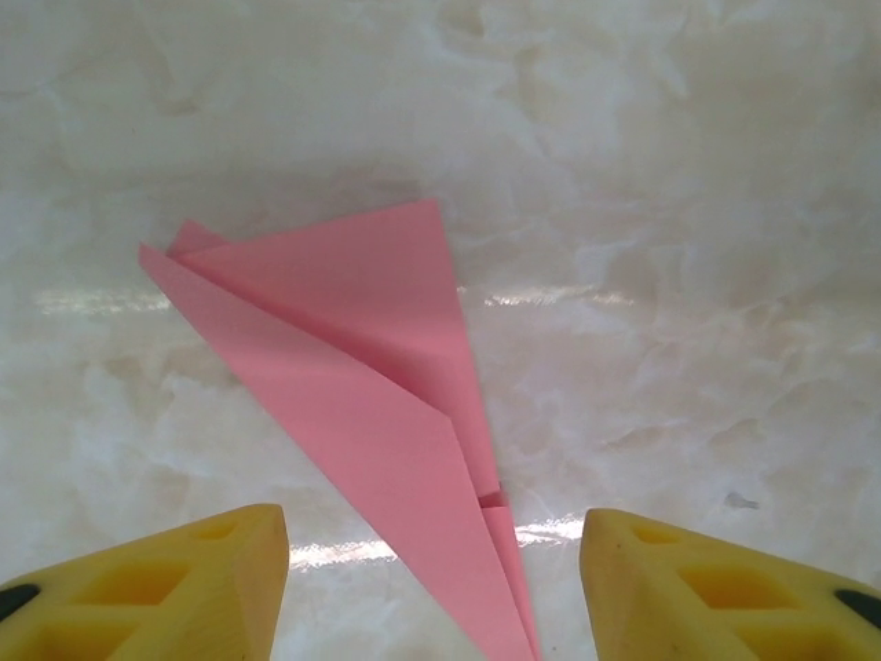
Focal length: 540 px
side offset from the gripper to the plane at (370, 413): 20 mm left
the plane at (370, 413) forward distance from tips along the tool axis: 72 mm
